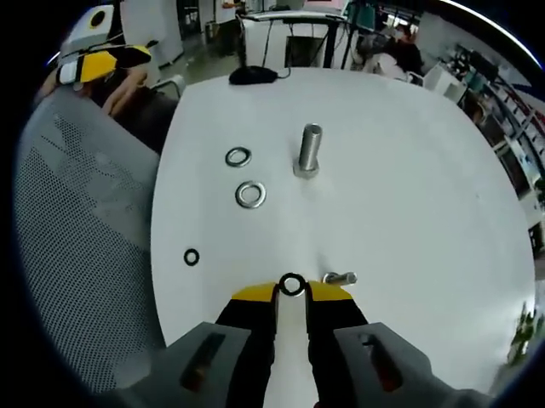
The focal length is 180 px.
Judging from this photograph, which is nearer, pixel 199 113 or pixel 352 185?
pixel 352 185

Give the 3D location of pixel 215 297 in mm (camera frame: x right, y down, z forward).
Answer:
(-69, 97, 154)

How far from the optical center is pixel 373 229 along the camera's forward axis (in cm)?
19.3

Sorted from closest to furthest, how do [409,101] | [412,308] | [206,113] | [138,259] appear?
[412,308], [138,259], [206,113], [409,101]

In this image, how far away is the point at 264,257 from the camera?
0.580 ft

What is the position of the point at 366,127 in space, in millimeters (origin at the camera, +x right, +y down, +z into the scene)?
(149, -136, 280)

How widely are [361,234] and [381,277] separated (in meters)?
0.06

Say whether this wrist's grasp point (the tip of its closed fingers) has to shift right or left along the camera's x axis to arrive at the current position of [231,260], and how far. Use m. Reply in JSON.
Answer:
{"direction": "left", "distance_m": 0.066}

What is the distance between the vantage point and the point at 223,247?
180mm

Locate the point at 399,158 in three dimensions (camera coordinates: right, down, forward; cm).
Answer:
(19.5, -7.5, 25.1)

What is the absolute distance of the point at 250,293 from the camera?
9.1cm

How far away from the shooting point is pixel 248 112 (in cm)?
28.7

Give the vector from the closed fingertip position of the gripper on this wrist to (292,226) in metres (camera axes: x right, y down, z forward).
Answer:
(-0.002, -0.030, 0.066)

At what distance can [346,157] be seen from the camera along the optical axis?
0.796ft

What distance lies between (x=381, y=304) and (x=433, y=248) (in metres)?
0.12

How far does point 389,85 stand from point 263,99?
43.3cm

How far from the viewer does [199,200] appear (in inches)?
8.06

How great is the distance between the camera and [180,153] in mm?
242

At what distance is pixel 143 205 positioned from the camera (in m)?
0.20

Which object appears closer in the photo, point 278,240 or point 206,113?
point 278,240

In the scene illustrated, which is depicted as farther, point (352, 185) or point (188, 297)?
point (352, 185)

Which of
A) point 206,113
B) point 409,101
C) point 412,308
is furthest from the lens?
point 409,101

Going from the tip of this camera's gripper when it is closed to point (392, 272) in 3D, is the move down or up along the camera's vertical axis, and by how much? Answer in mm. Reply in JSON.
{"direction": "down", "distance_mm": 25}

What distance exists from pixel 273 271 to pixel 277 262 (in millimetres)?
10

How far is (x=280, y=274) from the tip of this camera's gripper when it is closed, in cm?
4.7

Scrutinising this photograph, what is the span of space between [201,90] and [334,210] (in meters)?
0.41

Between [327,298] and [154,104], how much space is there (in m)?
0.98
